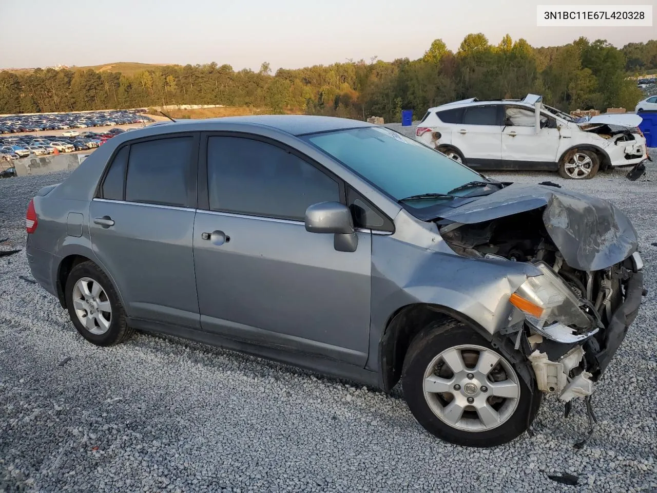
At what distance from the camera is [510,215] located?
9.78 ft

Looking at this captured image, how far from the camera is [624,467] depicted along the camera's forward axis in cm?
262

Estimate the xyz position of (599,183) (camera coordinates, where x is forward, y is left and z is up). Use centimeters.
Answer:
(1096, -560, 131)

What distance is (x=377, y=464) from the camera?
2.77 meters

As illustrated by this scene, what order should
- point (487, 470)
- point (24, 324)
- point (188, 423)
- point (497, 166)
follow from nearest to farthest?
point (487, 470)
point (188, 423)
point (24, 324)
point (497, 166)

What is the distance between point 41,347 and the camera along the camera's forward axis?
175 inches

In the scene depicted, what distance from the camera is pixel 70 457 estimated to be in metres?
2.95

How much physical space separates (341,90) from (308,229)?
59489 millimetres

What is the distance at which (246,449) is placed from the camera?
2.95 meters

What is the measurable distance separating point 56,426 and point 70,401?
302 millimetres

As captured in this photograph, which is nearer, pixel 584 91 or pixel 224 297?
pixel 224 297

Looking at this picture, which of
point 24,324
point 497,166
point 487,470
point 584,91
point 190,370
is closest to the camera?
point 487,470

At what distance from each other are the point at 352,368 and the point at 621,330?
1491 mm

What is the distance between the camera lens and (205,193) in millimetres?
3578

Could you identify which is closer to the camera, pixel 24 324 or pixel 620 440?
pixel 620 440

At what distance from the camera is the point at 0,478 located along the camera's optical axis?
9.21ft

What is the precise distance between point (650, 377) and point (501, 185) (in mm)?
1613

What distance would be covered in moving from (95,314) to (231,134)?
197cm

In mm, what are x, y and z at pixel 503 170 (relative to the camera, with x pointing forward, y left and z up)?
(12125, -3991, 1741)

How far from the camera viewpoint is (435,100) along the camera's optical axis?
1788 inches

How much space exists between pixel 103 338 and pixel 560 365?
3.43 meters

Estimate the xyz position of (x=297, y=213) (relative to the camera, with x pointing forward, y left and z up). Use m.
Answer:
(3.22, 0.19, 0.20)
